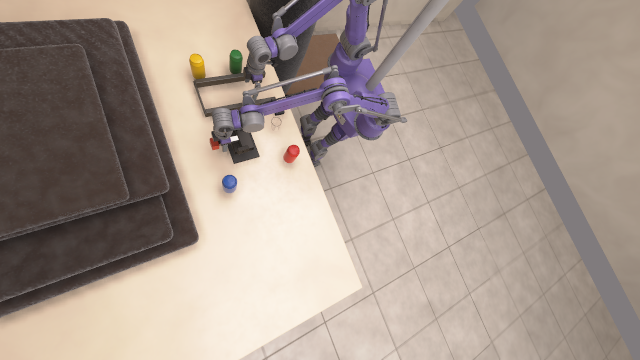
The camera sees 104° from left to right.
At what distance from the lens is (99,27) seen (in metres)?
0.934

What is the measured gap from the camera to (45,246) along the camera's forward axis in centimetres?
77.1

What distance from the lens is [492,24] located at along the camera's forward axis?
134.56 inches

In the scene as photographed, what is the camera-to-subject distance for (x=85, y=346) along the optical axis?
0.830 metres

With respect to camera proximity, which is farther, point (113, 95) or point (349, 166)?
point (349, 166)

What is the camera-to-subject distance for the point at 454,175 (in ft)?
8.603

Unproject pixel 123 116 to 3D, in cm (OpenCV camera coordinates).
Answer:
(-68.9, -22.3, 88.7)

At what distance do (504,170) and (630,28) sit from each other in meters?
1.678

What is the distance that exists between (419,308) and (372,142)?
1.491 meters

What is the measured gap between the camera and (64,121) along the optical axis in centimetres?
79.2

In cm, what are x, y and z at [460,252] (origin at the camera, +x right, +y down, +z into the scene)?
(133.4, 68.8, 240.2)

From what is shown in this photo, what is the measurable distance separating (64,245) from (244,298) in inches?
23.87

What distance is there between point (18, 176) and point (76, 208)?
6.74 inches

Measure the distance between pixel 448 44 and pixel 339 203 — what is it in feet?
8.421

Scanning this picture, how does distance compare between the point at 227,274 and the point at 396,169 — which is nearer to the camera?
the point at 227,274

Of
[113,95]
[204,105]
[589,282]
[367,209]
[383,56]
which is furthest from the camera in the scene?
[589,282]

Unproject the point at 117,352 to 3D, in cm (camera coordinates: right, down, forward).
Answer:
(-68.2, 58.1, 85.2)

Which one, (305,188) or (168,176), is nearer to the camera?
(168,176)

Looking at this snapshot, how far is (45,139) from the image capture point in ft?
2.511

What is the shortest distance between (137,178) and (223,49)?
77.1 cm

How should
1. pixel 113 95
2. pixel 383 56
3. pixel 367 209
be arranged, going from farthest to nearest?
pixel 383 56 → pixel 367 209 → pixel 113 95

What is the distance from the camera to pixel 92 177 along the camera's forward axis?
780mm

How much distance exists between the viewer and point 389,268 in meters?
2.118
